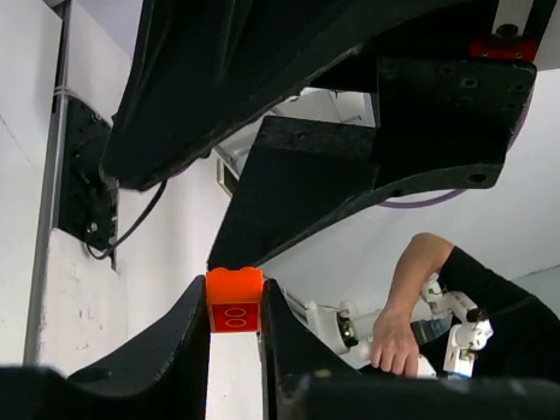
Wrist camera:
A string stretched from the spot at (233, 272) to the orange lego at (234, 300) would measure 8 mm.
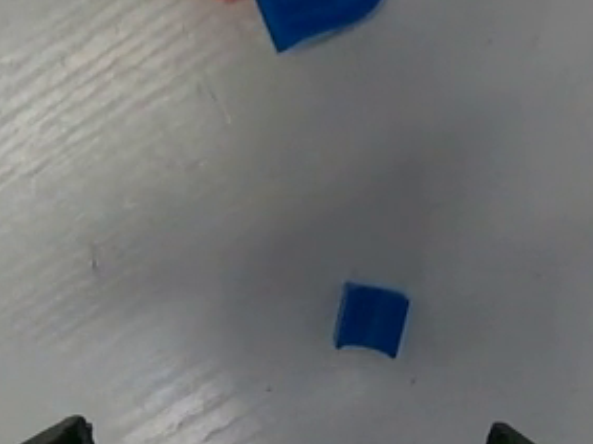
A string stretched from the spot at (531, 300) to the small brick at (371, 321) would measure 43 mm.
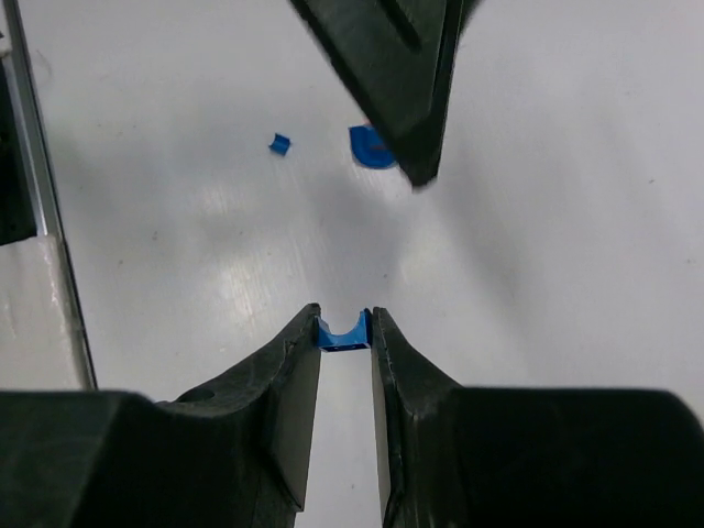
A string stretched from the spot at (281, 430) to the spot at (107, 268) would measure 433 mm.
